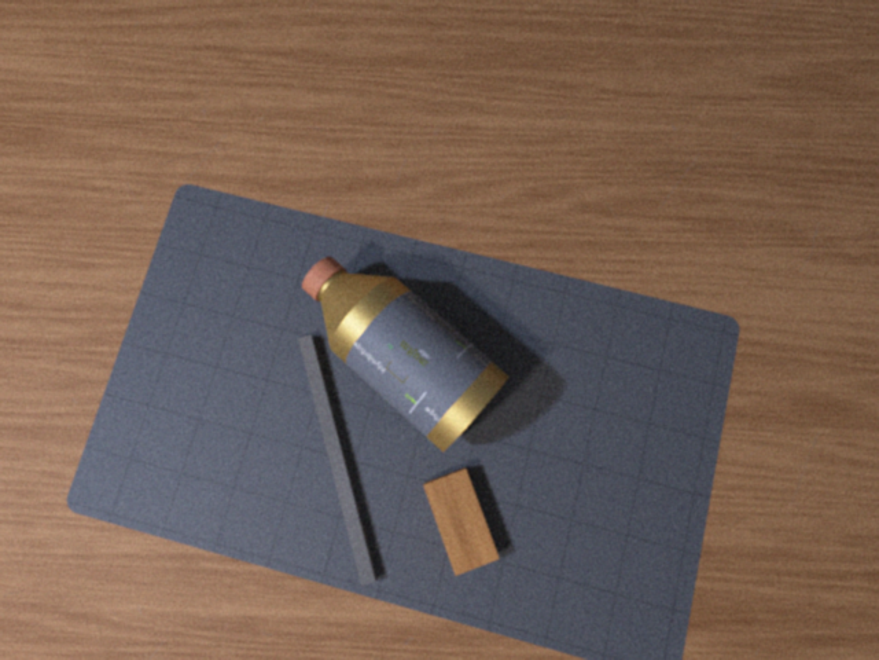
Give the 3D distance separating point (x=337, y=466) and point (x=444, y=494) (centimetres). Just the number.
8

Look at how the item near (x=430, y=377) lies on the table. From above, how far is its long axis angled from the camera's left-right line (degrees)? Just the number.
42

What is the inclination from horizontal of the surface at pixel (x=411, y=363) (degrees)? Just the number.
8

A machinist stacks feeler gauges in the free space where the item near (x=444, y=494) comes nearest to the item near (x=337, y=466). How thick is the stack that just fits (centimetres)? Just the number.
5

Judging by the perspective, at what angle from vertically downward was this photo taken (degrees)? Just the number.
10

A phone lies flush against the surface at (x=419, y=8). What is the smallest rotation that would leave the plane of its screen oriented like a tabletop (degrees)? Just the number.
0

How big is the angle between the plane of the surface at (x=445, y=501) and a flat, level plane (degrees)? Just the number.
0

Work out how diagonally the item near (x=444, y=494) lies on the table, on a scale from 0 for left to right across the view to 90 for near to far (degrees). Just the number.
69

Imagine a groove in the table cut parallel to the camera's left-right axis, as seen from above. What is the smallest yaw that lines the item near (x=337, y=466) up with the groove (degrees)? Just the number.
73

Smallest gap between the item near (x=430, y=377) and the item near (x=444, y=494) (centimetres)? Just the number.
2

